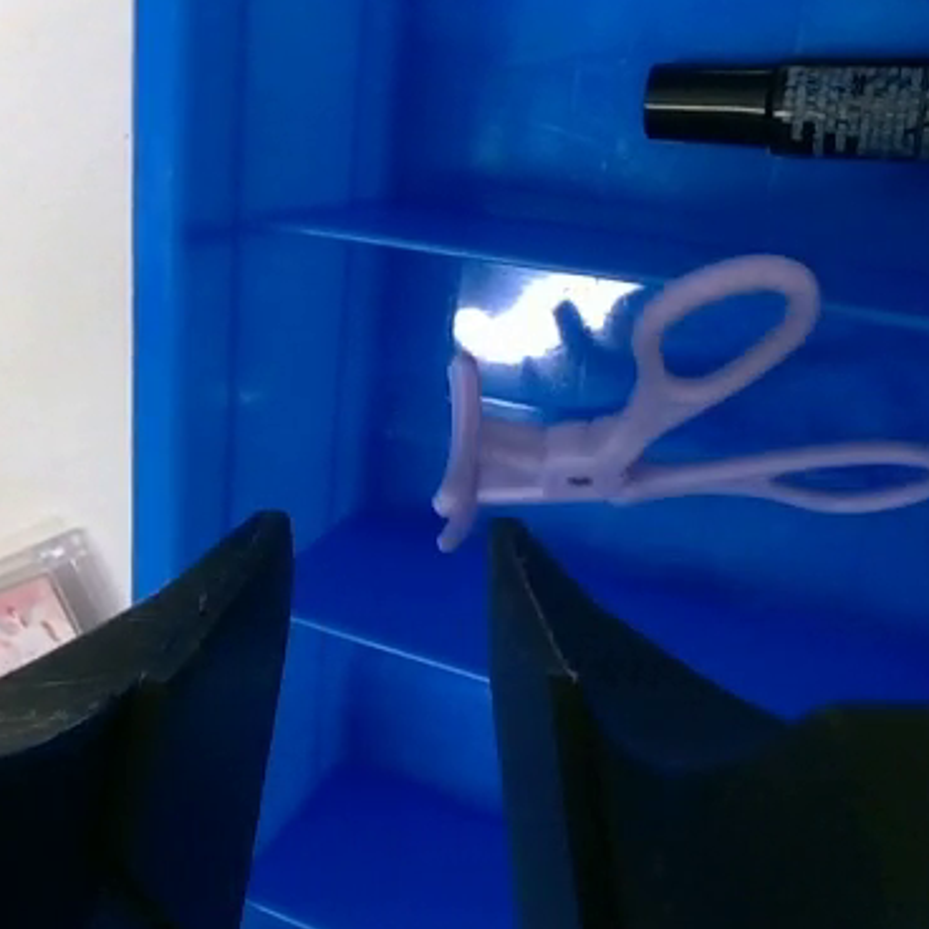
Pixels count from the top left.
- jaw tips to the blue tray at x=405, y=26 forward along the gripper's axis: 133 mm
